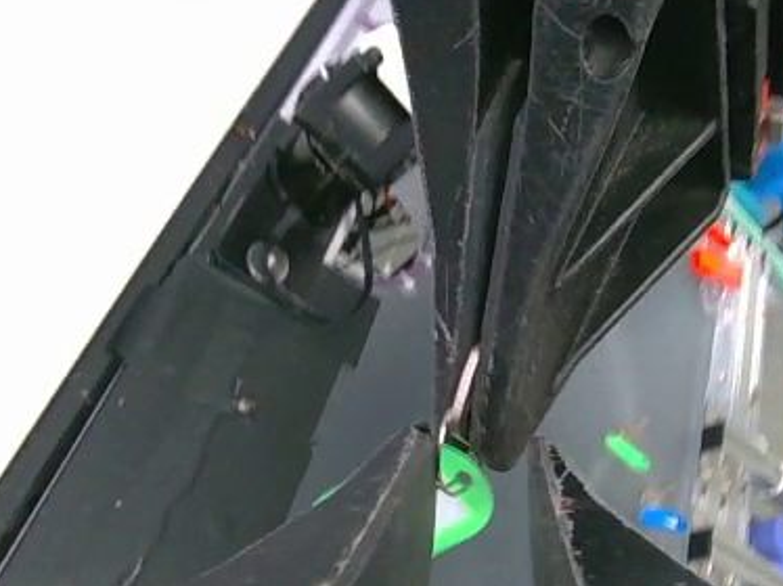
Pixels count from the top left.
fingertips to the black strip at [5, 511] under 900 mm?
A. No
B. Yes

B.

